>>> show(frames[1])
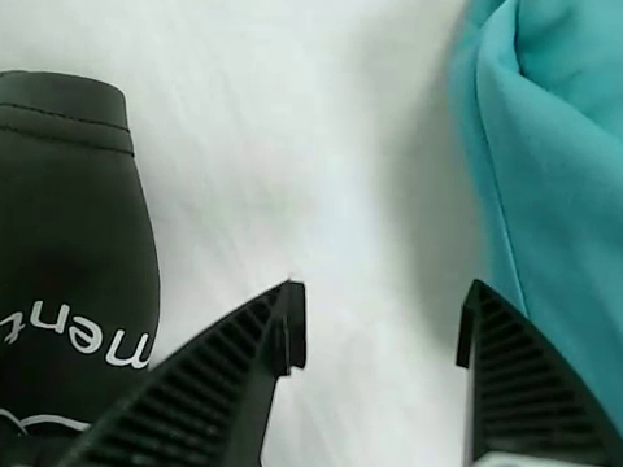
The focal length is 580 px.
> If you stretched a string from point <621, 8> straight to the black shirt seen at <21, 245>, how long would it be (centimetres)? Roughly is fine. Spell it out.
Eighteen centimetres.
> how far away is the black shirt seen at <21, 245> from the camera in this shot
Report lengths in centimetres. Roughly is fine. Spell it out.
Seventeen centimetres.
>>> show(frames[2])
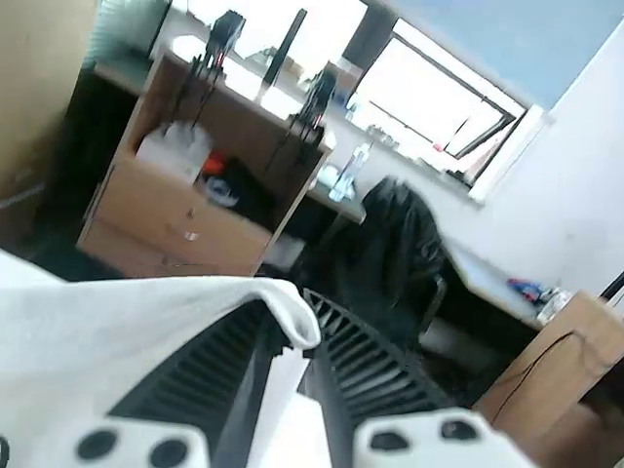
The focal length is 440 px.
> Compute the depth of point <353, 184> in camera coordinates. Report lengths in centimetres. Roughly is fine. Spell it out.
Two hundred seven centimetres.
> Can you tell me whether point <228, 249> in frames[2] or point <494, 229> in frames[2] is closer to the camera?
Point <228, 249> in frames[2].
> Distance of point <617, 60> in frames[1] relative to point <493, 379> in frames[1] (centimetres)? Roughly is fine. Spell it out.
Eleven centimetres.
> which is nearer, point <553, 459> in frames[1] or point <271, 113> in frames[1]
Point <553, 459> in frames[1].
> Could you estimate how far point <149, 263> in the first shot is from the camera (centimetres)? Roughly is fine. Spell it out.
Nineteen centimetres.
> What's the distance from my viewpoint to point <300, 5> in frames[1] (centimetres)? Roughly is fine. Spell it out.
Seventeen centimetres.
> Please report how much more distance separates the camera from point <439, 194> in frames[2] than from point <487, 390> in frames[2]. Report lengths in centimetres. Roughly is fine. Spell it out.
Forty-three centimetres.
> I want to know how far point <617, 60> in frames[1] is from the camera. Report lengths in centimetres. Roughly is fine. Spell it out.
Sixteen centimetres.
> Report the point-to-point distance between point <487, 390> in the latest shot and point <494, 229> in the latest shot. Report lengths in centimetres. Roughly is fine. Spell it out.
Ninety-six centimetres.
